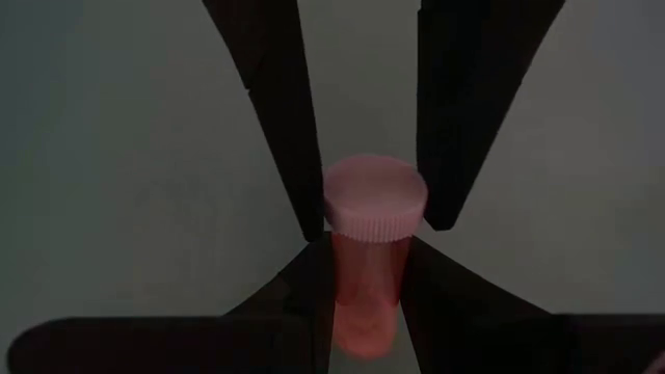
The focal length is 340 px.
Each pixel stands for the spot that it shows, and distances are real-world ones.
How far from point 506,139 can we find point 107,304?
17.5cm

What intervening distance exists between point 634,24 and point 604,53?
0.113 feet

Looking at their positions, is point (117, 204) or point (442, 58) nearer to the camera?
point (442, 58)

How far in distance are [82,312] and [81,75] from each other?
0.321 feet

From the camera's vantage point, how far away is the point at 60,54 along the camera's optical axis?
145 mm

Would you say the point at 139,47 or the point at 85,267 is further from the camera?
the point at 139,47

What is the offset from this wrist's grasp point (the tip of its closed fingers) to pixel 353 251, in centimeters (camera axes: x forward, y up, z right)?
(-2.7, 0.4, -0.6)

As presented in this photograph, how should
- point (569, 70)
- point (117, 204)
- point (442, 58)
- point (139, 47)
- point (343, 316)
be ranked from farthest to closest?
point (569, 70) → point (139, 47) → point (117, 204) → point (343, 316) → point (442, 58)

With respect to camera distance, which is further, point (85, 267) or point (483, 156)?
point (85, 267)

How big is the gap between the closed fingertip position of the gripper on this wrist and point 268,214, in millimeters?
43

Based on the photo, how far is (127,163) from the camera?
0.432ft

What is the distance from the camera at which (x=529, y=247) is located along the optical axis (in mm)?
136

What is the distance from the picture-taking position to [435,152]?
0.07 m

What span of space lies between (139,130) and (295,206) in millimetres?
99

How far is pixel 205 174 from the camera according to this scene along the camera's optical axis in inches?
5.27

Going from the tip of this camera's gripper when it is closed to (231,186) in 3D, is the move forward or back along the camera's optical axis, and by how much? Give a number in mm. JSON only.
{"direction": "forward", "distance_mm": 24}

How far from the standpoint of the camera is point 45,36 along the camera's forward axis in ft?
0.48

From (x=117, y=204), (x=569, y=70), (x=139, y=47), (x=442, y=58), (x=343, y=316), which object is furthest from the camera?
(x=569, y=70)

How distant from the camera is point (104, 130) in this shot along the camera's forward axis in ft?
0.44

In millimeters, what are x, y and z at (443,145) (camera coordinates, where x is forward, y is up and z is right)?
(72, 9, 23)

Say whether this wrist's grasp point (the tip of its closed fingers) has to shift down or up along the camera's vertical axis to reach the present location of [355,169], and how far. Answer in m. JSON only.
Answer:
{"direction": "up", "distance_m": 0.024}

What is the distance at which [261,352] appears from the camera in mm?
36

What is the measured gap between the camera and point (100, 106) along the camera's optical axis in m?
0.14

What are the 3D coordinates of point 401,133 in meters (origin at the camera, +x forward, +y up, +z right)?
(0.150, 0.025, 0.029)

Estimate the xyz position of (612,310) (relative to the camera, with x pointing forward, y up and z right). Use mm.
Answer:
(131, -47, 109)

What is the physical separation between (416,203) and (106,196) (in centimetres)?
11.7
